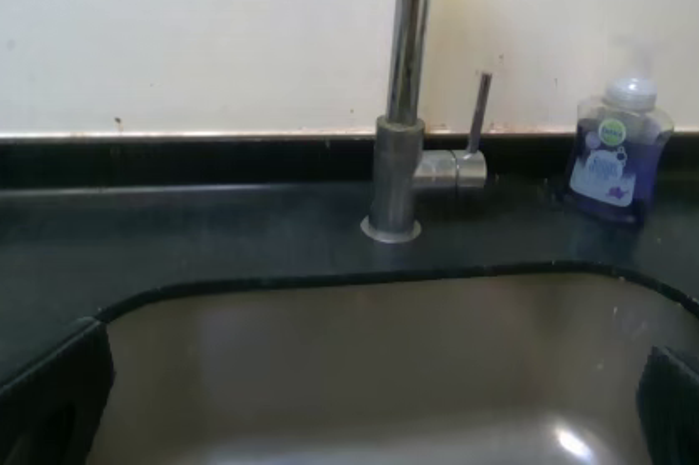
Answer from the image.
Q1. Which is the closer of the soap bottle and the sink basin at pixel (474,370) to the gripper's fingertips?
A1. the sink basin

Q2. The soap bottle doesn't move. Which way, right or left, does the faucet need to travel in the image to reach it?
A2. right

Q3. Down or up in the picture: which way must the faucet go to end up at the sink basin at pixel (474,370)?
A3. down

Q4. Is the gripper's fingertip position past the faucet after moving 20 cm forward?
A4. no

